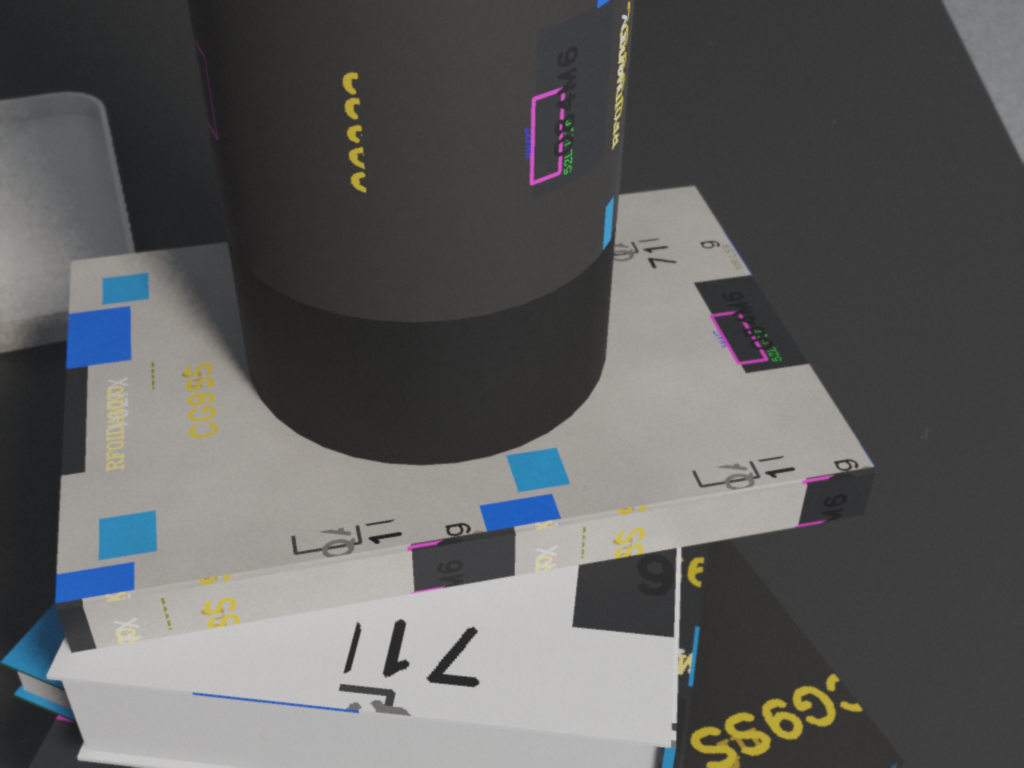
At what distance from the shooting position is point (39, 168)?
563 mm

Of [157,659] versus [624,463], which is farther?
[624,463]

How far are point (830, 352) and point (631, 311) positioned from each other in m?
0.18

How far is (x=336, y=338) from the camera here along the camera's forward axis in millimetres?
259

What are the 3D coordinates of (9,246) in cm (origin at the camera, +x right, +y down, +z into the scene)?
(-20.5, -5.6, 51.7)

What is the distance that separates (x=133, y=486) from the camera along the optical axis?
10.75 inches

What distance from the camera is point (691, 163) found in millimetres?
578

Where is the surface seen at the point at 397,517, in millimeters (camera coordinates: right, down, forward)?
(-24, 28, 267)

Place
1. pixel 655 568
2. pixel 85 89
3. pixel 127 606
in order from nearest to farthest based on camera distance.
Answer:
pixel 127 606, pixel 655 568, pixel 85 89

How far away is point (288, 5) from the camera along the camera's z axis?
214mm

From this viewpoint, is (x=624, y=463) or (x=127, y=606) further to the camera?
(x=624, y=463)

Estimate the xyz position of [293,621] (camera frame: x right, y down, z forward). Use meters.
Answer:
(-0.046, 0.049, 0.264)

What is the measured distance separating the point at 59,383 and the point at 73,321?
152 mm

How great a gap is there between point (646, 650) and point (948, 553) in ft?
0.59

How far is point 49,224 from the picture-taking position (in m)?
0.53

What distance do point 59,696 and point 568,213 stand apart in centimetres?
16.4

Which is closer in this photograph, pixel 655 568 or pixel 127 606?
pixel 127 606

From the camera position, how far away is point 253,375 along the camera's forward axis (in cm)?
29.4

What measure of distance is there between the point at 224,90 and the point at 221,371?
85 mm

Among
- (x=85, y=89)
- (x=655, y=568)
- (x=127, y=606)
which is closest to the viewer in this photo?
(x=127, y=606)

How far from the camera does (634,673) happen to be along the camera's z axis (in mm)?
255

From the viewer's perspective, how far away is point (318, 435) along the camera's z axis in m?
0.28

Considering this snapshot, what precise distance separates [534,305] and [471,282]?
1.7 cm
